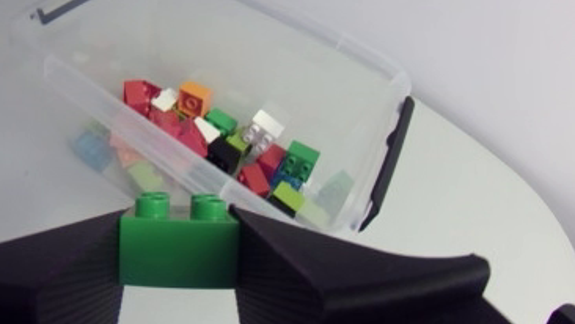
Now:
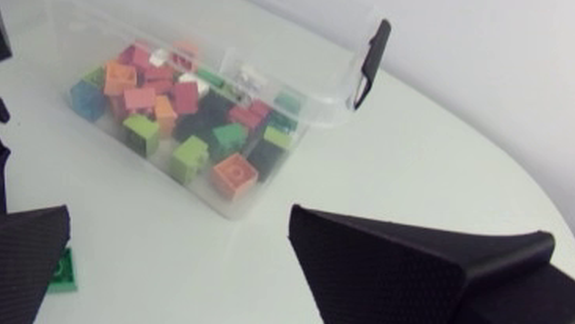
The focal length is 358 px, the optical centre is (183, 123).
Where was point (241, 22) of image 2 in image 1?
[253, 69]
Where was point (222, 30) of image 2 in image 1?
[233, 74]
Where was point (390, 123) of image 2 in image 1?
[408, 157]
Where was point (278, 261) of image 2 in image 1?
hidden
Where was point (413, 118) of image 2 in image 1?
[433, 149]
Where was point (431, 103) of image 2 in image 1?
[453, 127]
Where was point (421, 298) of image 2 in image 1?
on the gripper
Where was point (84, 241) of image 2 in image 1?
hidden
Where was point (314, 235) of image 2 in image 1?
on the gripper
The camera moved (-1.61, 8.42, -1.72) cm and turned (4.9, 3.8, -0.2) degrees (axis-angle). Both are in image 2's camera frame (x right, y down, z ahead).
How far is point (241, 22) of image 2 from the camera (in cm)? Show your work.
In image 1: (253, 69)
Lens distortion: small
Without the rotation = (253, 69) rotated by (-4.9, -3.8, 0.2) degrees = (228, 101)
Disparity in y = 101 − 22 = 79 px
Pixels from centre = 101 − 123 = -22 px
Depth = (focal length × move down − pixels from centre × move ahead) / disparity = (358 × 8.42 − (-22) × (-1.72)) / 79 = (3014.36 − 37.84) / 79 = 2976.52 / 79 = 37.7 cm
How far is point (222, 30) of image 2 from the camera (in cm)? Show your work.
In image 1: (233, 74)
Lens distortion: small
Without the rotation = (233, 74) rotated by (-4.9, -3.8, 0.2) degrees = (209, 105)
Disparity in y = 105 − 30 = 75 px
Pixels from centre = 105 − 123 = -18 px
Depth = (focal length × move down − pixels from centre × move ahead) / disparity = (358 × 8.42 − (-18) × (-1.72)) / 75 = (3014.36 − 30.96) / 75 = 2983.4 / 75 = 39.8 cm
